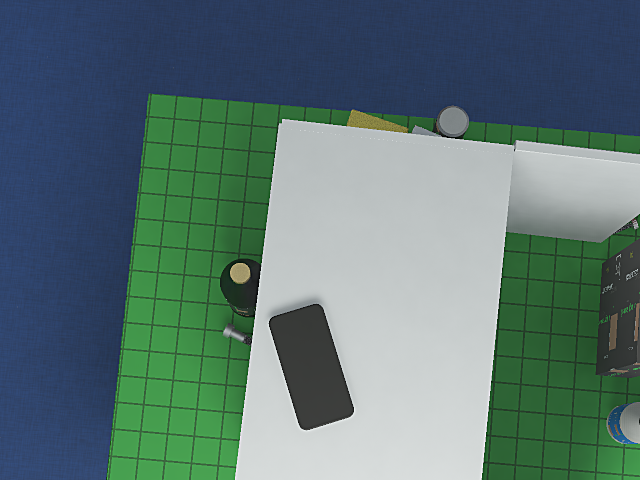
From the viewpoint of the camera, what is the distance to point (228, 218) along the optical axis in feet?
7.919

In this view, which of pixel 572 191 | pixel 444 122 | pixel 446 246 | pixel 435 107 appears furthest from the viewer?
pixel 435 107

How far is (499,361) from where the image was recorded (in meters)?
2.378

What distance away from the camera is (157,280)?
239.7 centimetres

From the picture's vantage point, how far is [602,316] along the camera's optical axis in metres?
2.359

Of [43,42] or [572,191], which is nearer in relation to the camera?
[572,191]

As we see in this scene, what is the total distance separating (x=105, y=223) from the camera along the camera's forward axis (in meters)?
3.102

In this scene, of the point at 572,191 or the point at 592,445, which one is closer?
the point at 572,191

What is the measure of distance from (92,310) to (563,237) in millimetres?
1147

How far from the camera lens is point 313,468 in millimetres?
1742

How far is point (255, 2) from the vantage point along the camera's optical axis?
318.0 centimetres

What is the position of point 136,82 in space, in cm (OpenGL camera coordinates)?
(-41.2, 35.4, -315.1)

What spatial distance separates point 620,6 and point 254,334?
1734mm

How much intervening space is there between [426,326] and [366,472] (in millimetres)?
197

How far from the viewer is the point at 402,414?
1.753 metres

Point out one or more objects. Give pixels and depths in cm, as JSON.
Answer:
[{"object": "bottle", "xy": [241, 286], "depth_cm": 213.9}, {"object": "bolt", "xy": [236, 334], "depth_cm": 236.3}]

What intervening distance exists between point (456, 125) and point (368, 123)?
17.6 cm

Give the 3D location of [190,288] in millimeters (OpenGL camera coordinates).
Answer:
(-221, -83, -2395)
